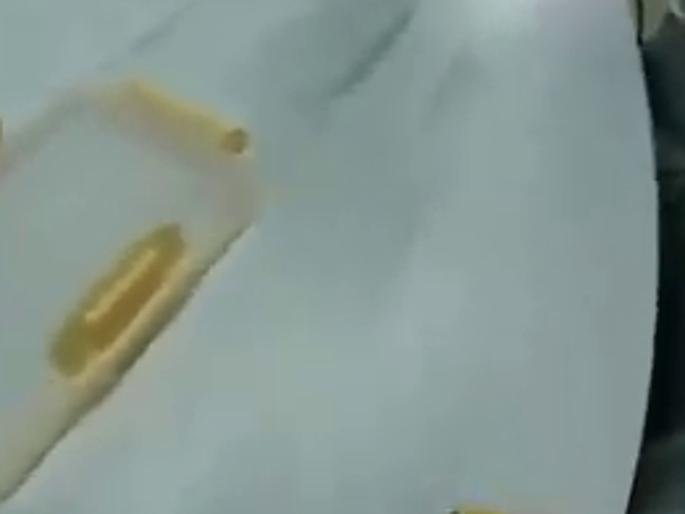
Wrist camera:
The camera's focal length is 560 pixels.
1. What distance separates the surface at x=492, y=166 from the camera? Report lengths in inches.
11.0in.
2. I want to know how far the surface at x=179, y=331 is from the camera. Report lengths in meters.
Somewhere near 0.188m.
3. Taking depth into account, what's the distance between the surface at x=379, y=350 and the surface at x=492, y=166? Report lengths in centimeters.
About 12.8cm apart.
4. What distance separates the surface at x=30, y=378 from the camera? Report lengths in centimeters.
The depth is 16.3cm.
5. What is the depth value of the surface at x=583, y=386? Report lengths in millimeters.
Somewhere near 218mm.
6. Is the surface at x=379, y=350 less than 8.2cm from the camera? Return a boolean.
false
